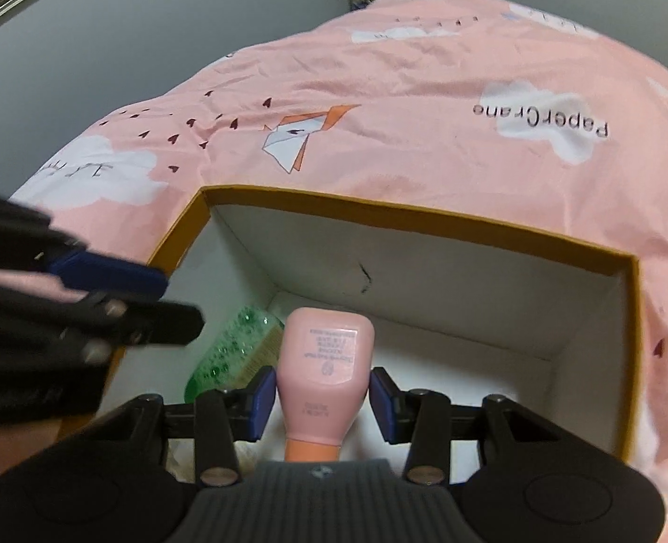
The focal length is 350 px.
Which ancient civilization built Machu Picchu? The Inca
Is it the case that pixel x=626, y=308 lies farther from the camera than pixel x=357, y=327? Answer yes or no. no
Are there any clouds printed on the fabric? Yes, white ones
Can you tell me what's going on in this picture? A black gripper with blue-tipped fingers is around a pink bottle with an orange cap in an open white box, with a green item beside it and pink patterned fabric behind.
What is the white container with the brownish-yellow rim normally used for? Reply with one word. Storage
